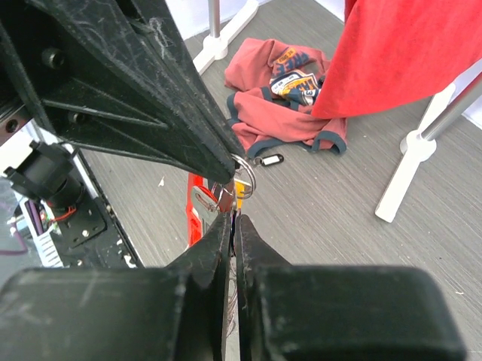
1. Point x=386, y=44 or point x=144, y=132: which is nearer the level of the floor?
point x=386, y=44
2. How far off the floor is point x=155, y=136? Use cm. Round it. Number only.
39
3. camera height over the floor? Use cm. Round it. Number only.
50
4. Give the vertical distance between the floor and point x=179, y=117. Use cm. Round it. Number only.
41
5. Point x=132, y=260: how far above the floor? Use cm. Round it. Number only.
0
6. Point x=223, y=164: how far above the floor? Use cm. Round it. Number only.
39
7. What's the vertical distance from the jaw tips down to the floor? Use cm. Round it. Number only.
36
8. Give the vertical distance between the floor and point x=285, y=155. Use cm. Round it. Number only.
0
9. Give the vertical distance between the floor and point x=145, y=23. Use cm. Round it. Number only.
43
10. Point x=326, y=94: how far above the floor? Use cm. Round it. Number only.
16
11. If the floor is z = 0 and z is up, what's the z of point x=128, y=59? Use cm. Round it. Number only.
43
